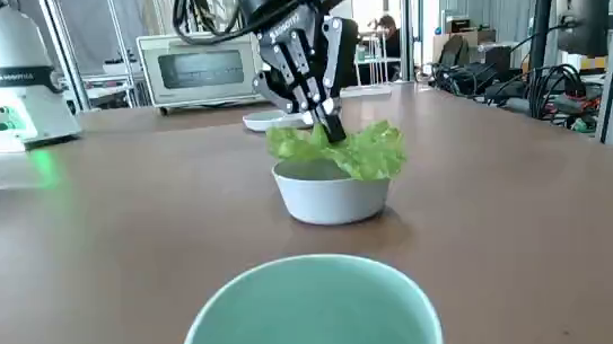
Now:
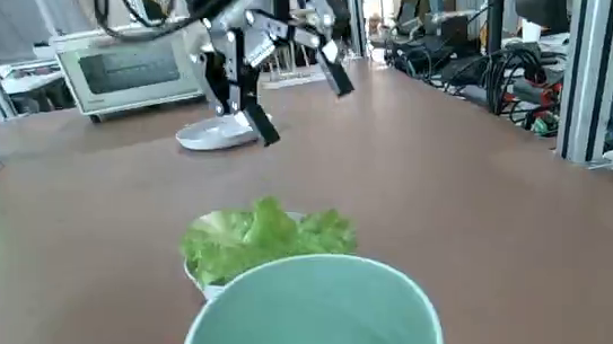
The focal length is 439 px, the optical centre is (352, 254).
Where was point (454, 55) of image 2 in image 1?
[497, 80]
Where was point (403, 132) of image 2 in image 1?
[450, 127]
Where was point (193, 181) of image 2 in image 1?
[259, 149]
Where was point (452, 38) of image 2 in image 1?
[495, 64]
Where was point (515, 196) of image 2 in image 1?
[556, 166]
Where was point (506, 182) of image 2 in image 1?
[548, 157]
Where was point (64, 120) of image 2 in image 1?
[135, 112]
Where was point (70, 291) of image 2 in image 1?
[160, 206]
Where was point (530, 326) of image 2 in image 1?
[572, 236]
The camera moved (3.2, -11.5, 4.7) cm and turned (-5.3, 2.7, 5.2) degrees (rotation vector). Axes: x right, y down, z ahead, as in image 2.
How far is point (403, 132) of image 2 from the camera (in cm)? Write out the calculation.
Same point in image 1: (450, 127)
Lens distortion: small
Without the rotation = (450, 127) rotated by (5.3, -2.7, -5.2) degrees = (417, 75)
Disparity in y = 75 - 132 = -57 px
Pixels from centre = 75 - 254 = -179 px
Depth = (focal length · move down - pixels from centre · move ahead) / disparity = (439 · (-11.5) - (-179) · 4.7) / (-57) = (-5048.5 - (-841.3)) / (-57) = -4207.2 / (-57) = 73.8 cm
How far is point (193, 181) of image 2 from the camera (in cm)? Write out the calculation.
Same point in image 1: (259, 149)
Lens distortion: small
Without the rotation = (259, 149) rotated by (5.3, -2.7, -5.2) degrees = (223, 114)
Disparity in y = 114 - 181 = -67 px
Pixels from centre = 114 - 254 = -140 px
Depth = (focal length · move down - pixels from centre · move ahead) / disparity = (439 · (-11.5) - (-140) · 4.7) / (-67) = (-5048.5 - (-658)) / (-67) = -4390.5 / (-67) = 65.5 cm
